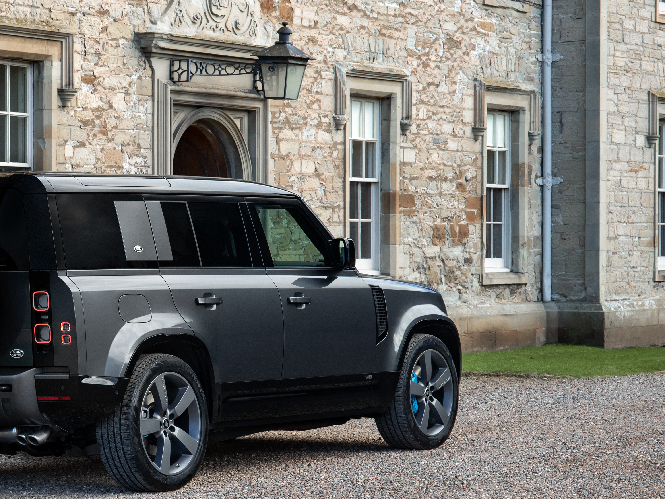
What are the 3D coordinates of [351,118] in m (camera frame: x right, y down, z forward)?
(0.24, -1.66, 17.51)

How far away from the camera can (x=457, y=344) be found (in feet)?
33.1

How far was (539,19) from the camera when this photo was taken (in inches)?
811

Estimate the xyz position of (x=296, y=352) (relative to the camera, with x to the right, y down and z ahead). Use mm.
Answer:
(-229, 657, 8759)

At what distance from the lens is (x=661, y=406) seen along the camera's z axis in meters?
12.8

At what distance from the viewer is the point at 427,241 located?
18.4 metres

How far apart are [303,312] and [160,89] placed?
21.2ft

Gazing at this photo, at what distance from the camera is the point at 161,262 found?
8.14m

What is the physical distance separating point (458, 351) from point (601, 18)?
37.2ft

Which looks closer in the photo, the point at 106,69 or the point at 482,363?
the point at 106,69

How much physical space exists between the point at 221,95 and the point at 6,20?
9.77ft

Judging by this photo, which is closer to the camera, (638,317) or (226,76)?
(226,76)

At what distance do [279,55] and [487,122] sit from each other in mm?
5483

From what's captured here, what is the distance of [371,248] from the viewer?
17862 millimetres

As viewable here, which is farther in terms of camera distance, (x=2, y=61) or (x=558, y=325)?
(x=558, y=325)

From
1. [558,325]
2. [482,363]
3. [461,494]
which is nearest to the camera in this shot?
[461,494]

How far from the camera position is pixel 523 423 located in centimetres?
1136

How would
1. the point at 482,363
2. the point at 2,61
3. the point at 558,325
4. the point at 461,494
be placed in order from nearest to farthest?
the point at 461,494 → the point at 2,61 → the point at 482,363 → the point at 558,325

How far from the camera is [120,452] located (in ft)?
25.1

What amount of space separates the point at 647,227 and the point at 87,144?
10.5 metres

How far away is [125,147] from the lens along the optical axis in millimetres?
14361

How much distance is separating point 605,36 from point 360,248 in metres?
5.56

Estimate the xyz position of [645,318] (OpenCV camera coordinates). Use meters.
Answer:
(4.68, 1.04, 21.06)
